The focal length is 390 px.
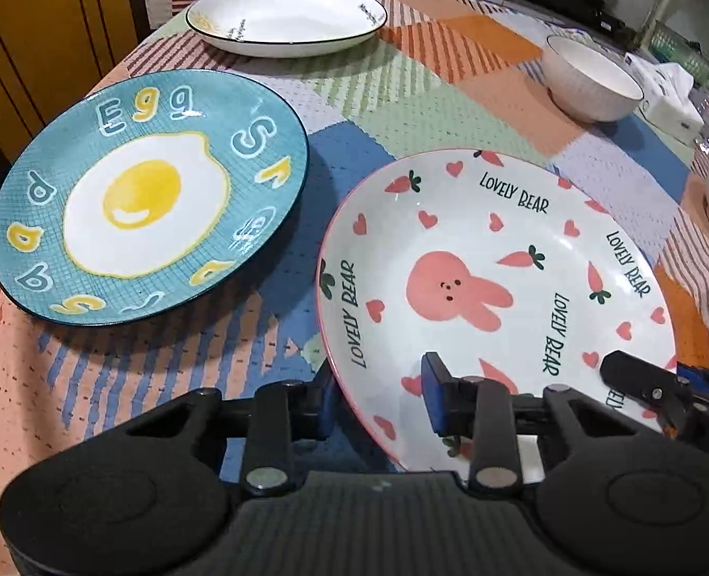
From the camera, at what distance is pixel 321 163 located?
0.245 metres

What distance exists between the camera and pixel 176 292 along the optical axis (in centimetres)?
16.5

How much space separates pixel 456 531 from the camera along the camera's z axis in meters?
0.048

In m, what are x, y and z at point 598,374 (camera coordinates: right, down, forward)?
(0.130, 0.049, 0.179)

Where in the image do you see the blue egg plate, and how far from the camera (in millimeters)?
(148, 195), 205 millimeters

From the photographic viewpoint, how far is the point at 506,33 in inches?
17.18

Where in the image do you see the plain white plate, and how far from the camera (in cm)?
(284, 18), 35.0 cm

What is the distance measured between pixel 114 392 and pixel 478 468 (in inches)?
6.42

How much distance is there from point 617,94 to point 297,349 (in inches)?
13.75

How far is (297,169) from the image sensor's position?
198 millimetres

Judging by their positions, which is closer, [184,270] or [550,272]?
[184,270]

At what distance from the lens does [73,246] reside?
182 mm

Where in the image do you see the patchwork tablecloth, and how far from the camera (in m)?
(426, 102), 0.302 m

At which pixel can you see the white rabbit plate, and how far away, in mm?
(479, 275), 207 mm

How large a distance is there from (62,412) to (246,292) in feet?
0.378

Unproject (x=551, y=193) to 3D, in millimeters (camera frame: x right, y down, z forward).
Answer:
(124, -59, 221)

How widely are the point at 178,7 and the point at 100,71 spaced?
3.271 feet

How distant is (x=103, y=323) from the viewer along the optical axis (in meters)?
0.135

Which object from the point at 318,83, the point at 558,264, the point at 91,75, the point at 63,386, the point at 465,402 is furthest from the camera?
the point at 91,75

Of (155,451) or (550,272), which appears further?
(550,272)

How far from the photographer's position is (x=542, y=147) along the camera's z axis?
0.294 meters
